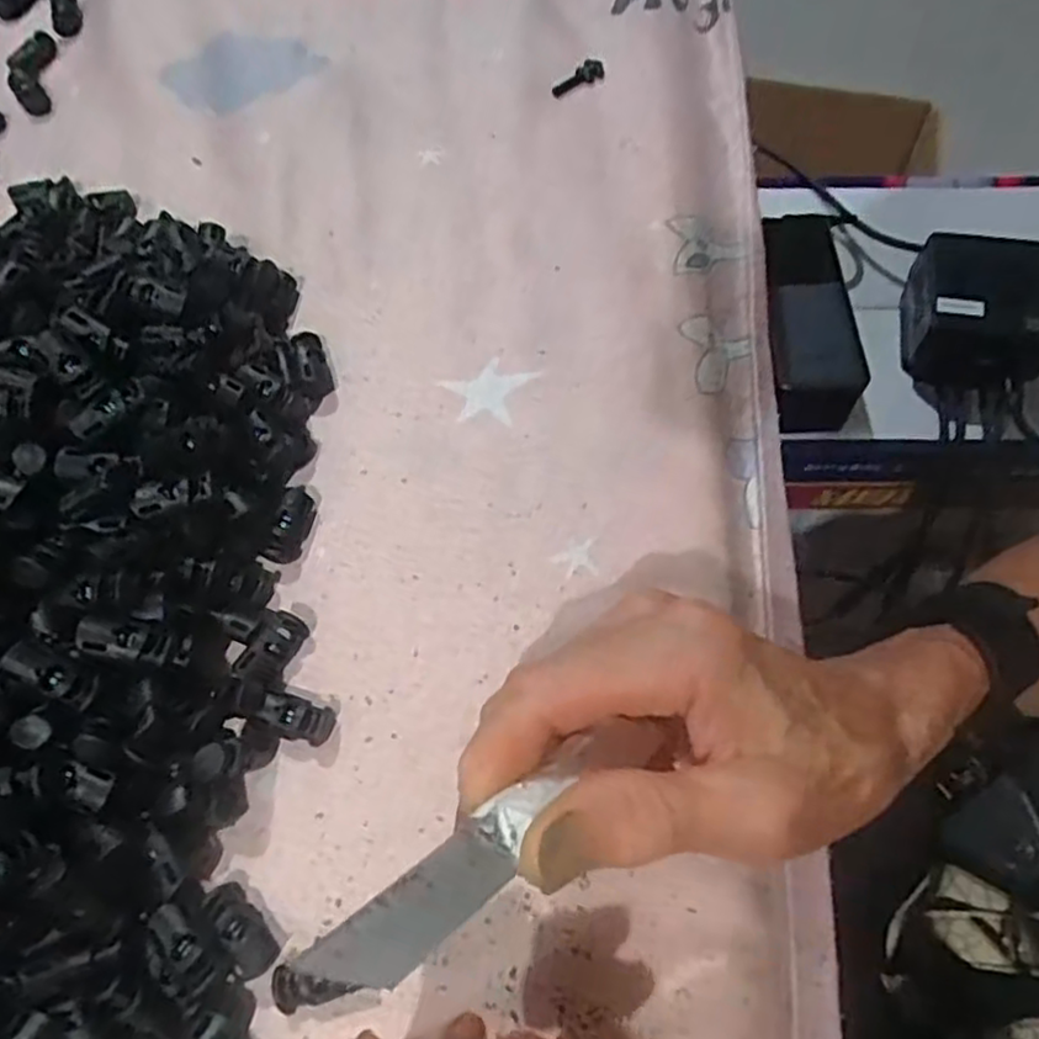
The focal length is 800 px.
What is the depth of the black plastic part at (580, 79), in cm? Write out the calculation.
Edges: (551, 89), (604, 66)
Actual span ≈ 2.8 cm
Span in pixels = √((604 - 551)² + (89 - 66)²) = 58 px
Distance = focal length · actual span / span in pixels = 800 · 2.8 / 58 = 38.6 cm
